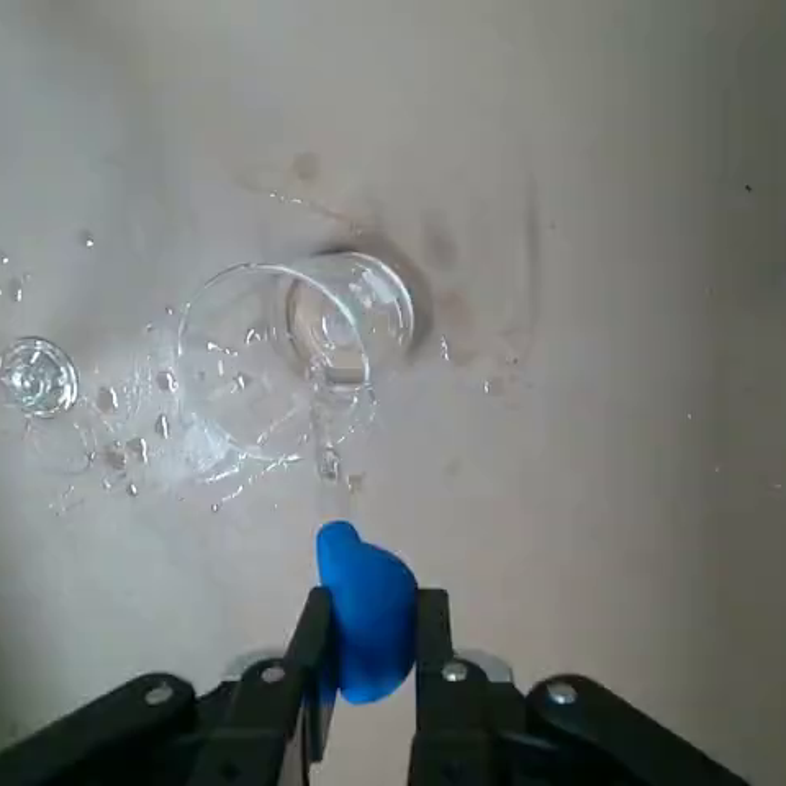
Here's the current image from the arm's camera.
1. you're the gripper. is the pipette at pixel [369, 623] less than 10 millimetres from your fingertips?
No
